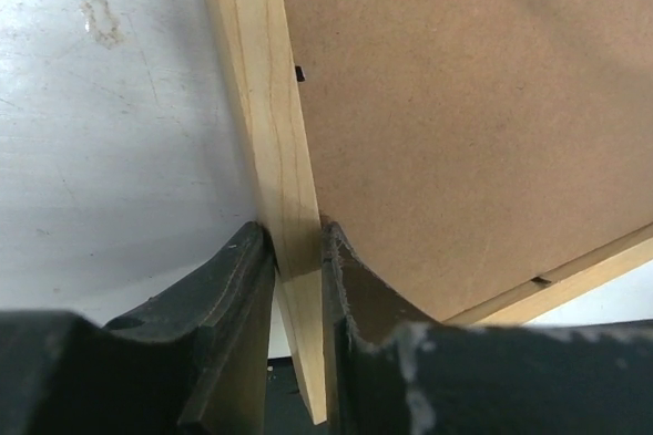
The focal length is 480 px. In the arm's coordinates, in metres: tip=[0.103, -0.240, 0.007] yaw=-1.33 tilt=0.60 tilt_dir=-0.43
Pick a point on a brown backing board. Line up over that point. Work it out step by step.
Brown backing board: at (541, 102)
Going straight down, the gripper lands at: (292, 229)
Error right in the picture: about 0.095 m
Error up in the picture: about 0.031 m
Picture right, in the arm's axes = (cos(yaw), sin(yaw)) = (cos(-1.33), sin(-1.33)) = (0.238, -0.971)
Picture up, in the arm's axes = (-sin(yaw), cos(yaw)) = (0.971, 0.238)
Move = error right * picture right + error up * picture up = 0.095 * (0.238, -0.971) + 0.031 * (0.971, 0.238) = (0.053, -0.085) m
Target = tip + move = (0.103, -0.240) + (0.053, -0.085) = (0.156, -0.325) m
Length of the move = sqrt(0.053^2 + (-0.085)^2) = 0.100 m
Already lined up (within 0.02 m)? 0.100 >= 0.02, so no
